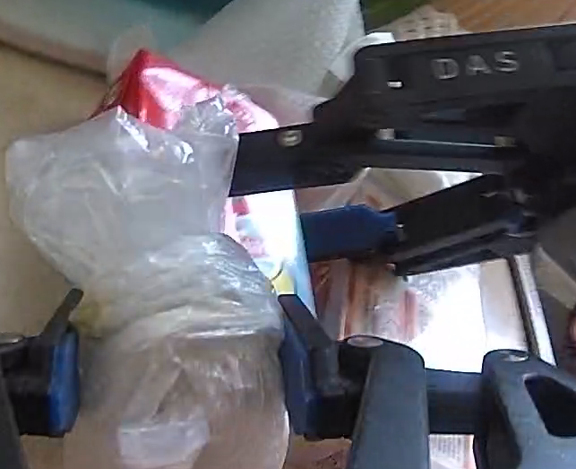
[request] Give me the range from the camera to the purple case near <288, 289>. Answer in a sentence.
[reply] I don't see the purple case anywhere in the frame.
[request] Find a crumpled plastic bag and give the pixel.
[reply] <171, 275>
